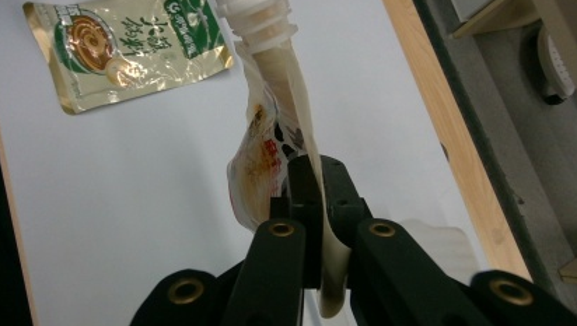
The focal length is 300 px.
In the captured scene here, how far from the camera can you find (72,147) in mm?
288

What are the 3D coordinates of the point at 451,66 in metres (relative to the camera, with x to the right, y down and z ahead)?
(0.734, -0.435, 1.363)

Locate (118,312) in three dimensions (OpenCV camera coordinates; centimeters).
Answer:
(-15.2, 13.4, 26.9)

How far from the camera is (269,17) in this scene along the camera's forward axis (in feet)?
0.282

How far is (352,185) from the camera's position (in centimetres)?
9.2

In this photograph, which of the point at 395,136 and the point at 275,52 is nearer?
the point at 275,52

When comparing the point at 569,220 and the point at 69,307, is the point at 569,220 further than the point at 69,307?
Yes

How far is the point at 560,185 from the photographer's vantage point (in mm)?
1401

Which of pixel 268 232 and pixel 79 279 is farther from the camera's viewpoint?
pixel 79 279

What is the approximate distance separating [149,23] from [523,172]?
1579mm

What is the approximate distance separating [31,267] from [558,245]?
1752 mm

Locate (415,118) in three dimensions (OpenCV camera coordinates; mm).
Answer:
(181, -64, 433)

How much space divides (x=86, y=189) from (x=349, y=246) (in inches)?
11.44

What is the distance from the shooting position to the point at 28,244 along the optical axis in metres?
0.260

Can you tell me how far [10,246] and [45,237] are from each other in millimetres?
33

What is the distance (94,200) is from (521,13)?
5.987 feet

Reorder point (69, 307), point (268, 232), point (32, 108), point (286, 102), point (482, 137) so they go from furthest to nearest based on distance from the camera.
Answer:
point (482, 137), point (32, 108), point (69, 307), point (286, 102), point (268, 232)

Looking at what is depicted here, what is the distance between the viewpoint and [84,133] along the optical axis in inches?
11.59

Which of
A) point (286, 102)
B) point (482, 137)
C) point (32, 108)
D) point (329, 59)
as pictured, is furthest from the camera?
point (482, 137)

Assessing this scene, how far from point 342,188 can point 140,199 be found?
0.865 feet

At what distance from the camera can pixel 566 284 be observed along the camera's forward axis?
4.158ft

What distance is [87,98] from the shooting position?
297 millimetres

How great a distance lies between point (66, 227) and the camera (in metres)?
0.272
